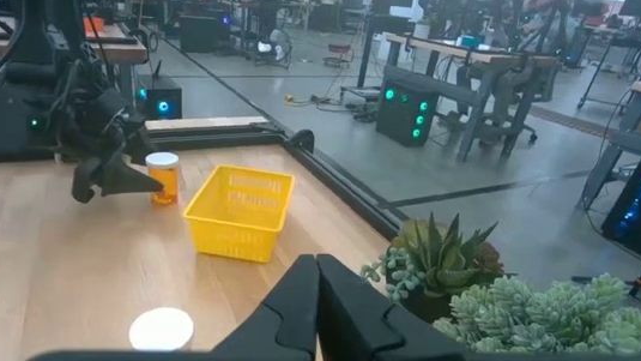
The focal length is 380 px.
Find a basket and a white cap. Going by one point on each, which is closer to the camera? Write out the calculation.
Basket: at (235, 212), depth ≈ 55.4 cm
White cap: at (161, 332), depth ≈ 27.2 cm
Compare the depths: 27.2 < 55.4
Answer: white cap
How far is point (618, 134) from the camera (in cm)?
267.9
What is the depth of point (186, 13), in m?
4.92
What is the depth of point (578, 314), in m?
0.23
